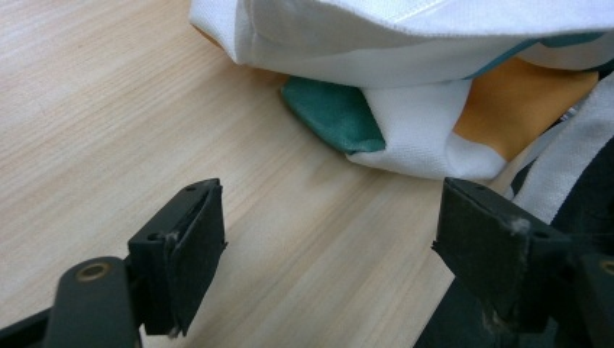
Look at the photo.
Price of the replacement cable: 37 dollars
The point at x=406, y=74 is how far from the camera, in m? Roughly is fine.
=> 0.11 meters
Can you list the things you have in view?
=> A multicoloured cloth, a wood-grain surface, dark material with a pale band, and my black gripper fingers.
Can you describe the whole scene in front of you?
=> I see a light wood-grain surface with a piece of fabric in white, green and orange-brown lying at the top right. My two black gripper fingers are at the lower left and lower right. Beyond the edge of the surface on the right there is dark material with a pale band.
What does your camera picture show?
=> It shows my open black gripper over a light wooden-looking surface, with a bunched white, green and orange-brown cloth near the top.
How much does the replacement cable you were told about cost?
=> 37 dollars
